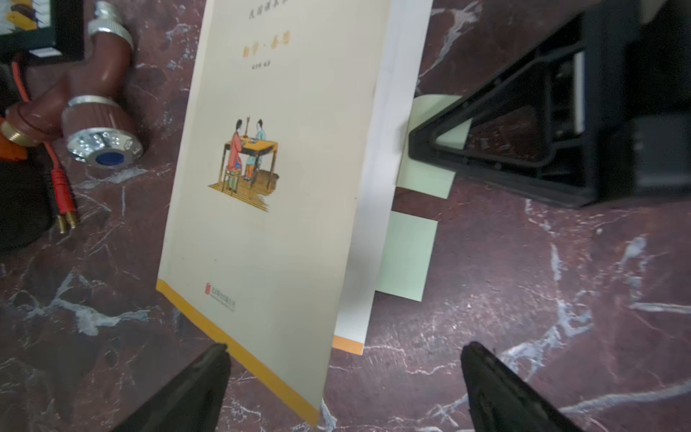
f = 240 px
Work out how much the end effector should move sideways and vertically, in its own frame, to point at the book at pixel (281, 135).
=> left by 3.5 cm, then up by 6.4 cm
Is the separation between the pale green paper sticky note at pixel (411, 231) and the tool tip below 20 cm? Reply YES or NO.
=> YES
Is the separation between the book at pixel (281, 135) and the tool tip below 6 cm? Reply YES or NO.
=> NO
